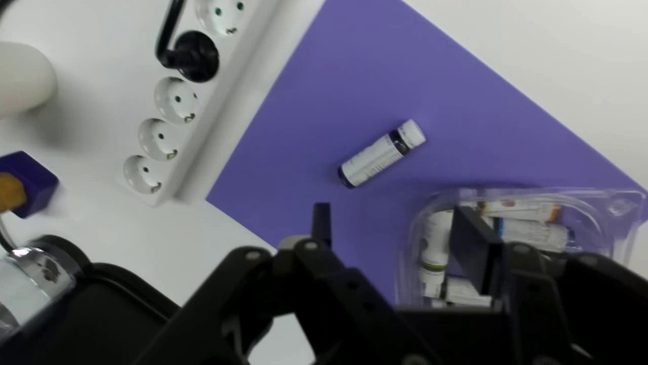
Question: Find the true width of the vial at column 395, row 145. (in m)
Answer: approx. 0.023 meters

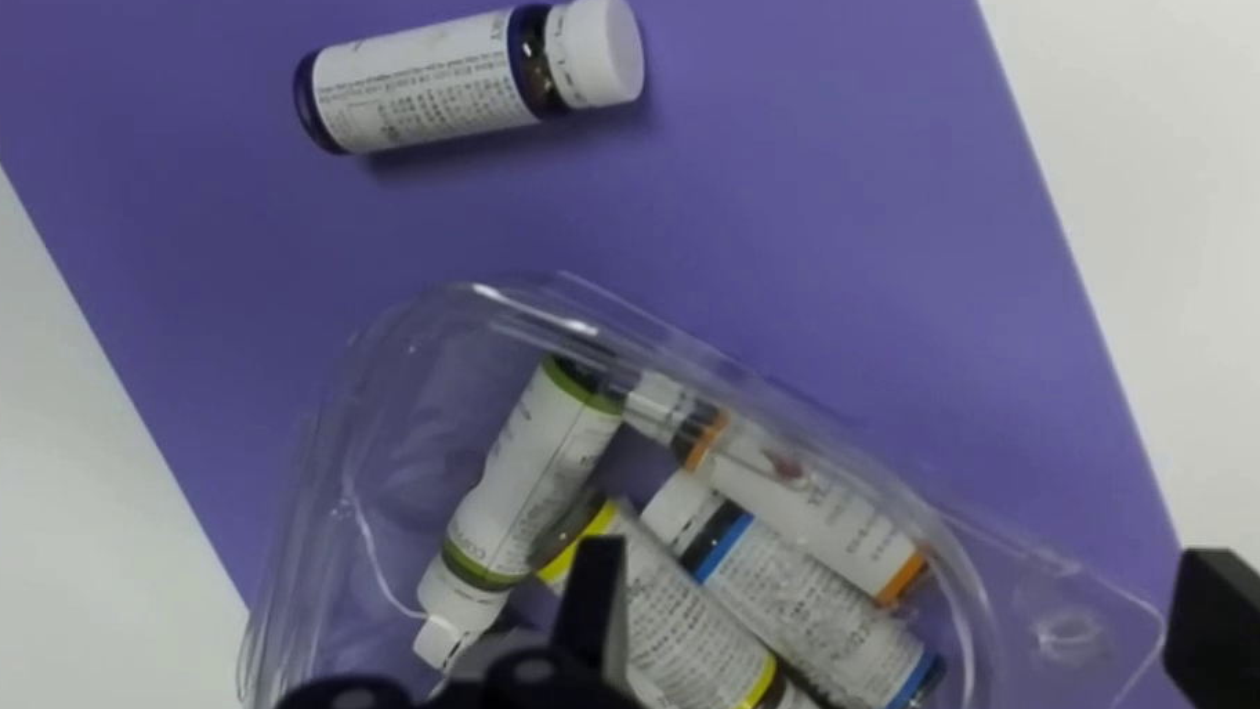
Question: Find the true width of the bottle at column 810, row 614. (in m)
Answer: approx. 0.022 meters

